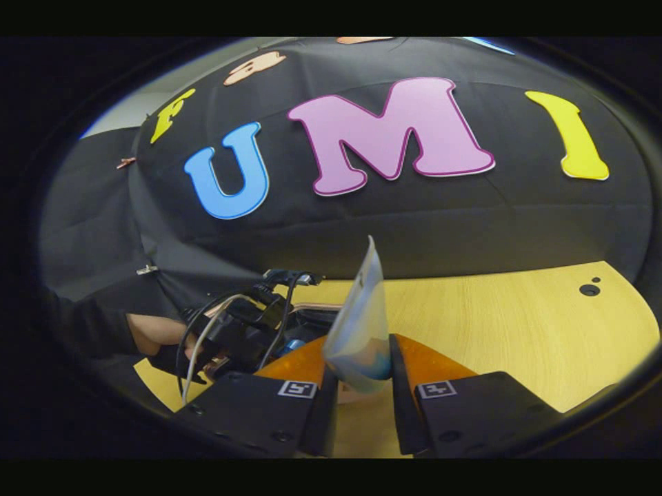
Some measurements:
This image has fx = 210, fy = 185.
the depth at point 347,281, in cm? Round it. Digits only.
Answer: 68
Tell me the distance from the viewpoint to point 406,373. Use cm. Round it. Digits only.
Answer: 8
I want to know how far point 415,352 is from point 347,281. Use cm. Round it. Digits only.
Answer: 58
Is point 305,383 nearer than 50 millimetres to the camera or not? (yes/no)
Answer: no
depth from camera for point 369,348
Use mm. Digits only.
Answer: 91
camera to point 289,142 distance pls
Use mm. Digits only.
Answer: 414
